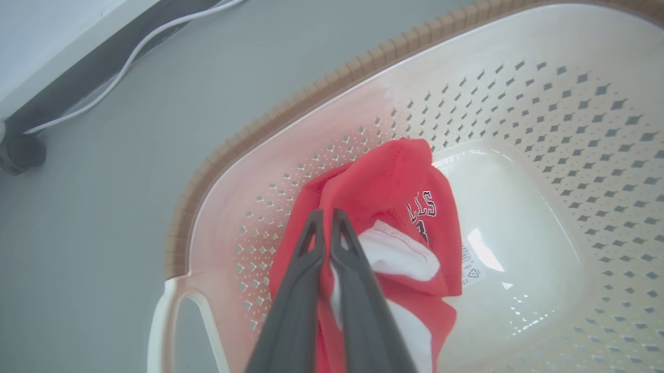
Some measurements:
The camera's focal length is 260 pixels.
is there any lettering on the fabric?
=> yes, there is
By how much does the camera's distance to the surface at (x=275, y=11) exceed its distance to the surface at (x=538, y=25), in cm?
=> Around 22.4 centimetres
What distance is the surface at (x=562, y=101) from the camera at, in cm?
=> Around 16.9 centimetres
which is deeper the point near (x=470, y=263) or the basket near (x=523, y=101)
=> The point near (x=470, y=263)
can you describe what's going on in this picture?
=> a dark two-fingered gripper is reaching into a pale plastic basket with lots of small holes and a tan rim. it's at a crumpled red and white piece of fabric with some lettering on it. the basket sits on a plain grey surface, with a white cord off to one side.
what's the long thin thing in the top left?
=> a white cable
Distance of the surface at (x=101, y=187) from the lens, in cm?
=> Around 36.7 centimetres
